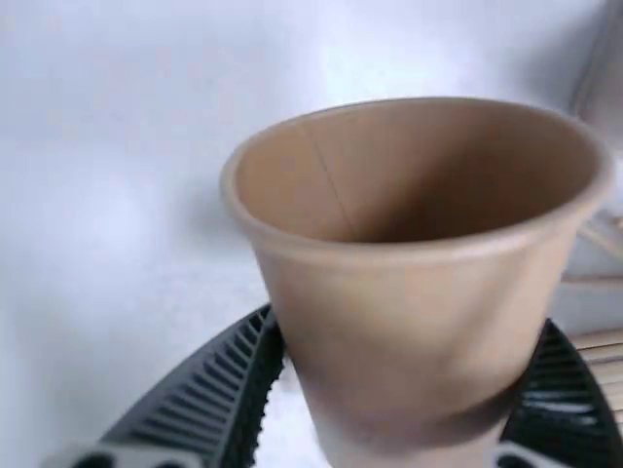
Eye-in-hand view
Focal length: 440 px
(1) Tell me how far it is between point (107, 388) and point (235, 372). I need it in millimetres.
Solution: Straight line: 161 millimetres.
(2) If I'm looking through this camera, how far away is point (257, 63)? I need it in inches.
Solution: It's about 6.4 inches away.
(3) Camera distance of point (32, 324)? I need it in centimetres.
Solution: 21.3 centimetres.
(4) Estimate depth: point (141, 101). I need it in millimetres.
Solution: The depth is 170 millimetres.
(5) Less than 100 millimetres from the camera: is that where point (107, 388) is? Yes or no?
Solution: no
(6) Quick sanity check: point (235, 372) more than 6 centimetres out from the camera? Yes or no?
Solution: yes
